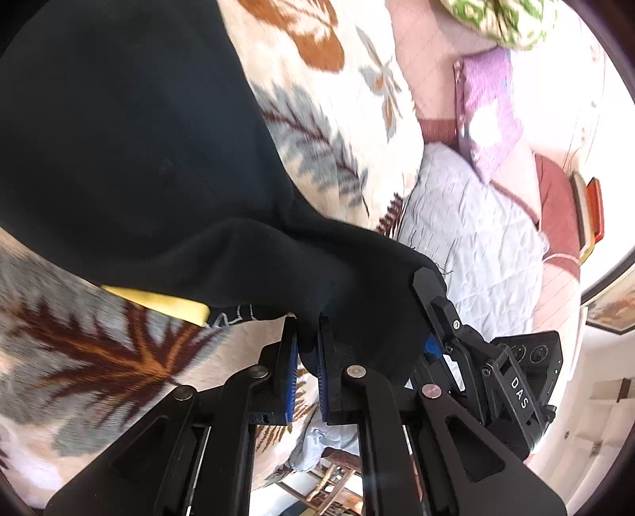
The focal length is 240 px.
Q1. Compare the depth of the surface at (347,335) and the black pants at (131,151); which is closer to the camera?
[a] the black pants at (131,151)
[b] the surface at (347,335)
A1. a

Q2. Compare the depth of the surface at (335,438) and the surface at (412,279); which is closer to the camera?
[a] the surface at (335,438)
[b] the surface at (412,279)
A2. b

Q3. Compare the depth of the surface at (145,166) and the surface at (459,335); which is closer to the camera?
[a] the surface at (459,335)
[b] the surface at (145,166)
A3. b

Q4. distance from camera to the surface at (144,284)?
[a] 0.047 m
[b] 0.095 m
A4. b

